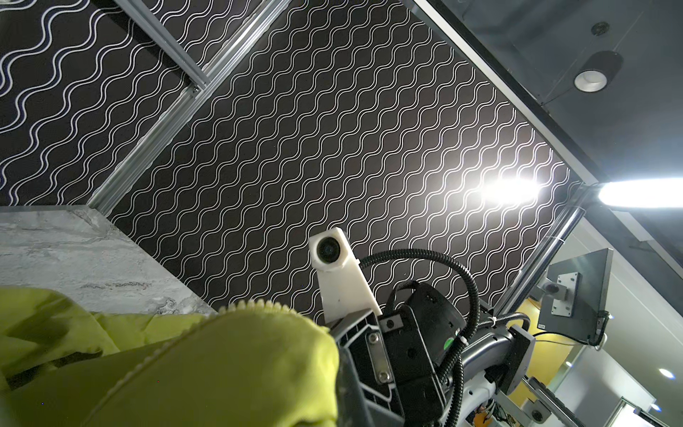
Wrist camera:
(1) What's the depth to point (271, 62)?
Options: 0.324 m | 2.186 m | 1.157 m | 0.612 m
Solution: 0.612 m
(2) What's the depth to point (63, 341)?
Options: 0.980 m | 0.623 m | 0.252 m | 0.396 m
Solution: 0.252 m
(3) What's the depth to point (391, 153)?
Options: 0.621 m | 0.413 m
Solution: 0.621 m
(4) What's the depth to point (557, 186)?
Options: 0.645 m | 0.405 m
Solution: 0.645 m
